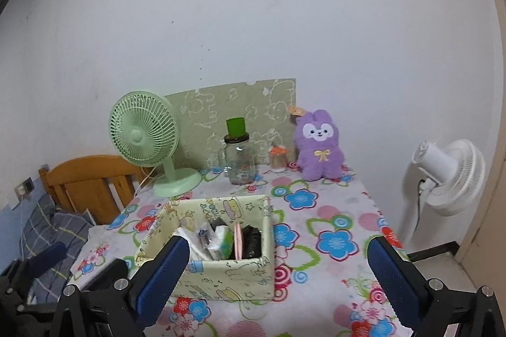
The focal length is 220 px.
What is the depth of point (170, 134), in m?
0.496
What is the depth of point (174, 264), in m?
0.093
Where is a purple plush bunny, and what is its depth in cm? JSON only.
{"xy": [315, 138], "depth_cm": 60.3}
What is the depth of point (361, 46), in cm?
57.3
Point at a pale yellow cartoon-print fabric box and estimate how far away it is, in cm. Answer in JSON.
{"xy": [245, 278], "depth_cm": 25.7}
